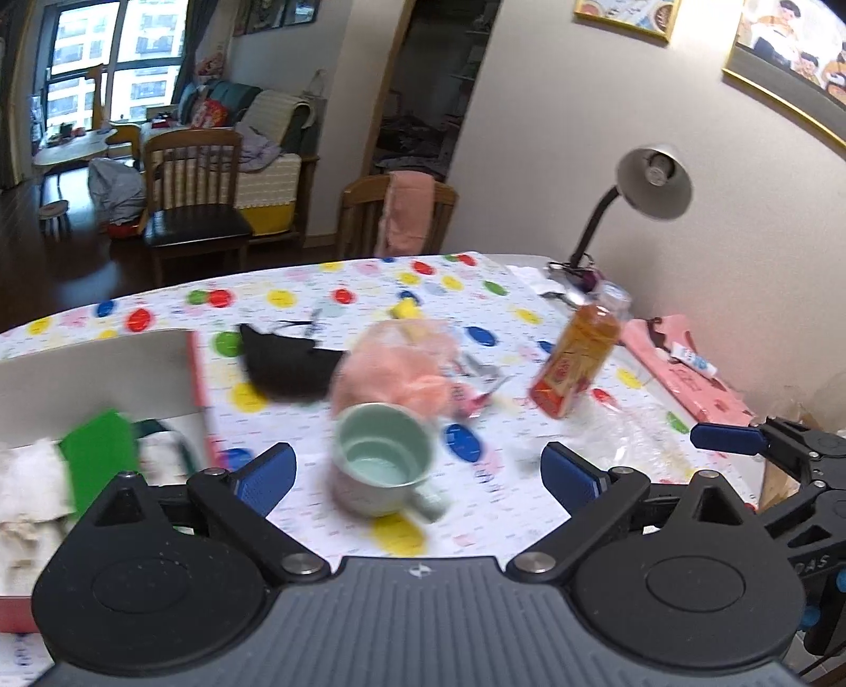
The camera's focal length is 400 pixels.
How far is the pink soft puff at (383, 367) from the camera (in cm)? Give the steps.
Physical size ≈ 10.1 cm
Edges: (338, 365), (441, 370)
Size in pixels = √((441 − 338)² + (370 − 365)²) = 103 px
Depth = focal length × physical size / size in pixels = 400 × 10.1 / 103 = 39.2 cm
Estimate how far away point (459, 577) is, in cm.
5.4
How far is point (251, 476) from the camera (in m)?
0.100
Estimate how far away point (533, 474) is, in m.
0.410
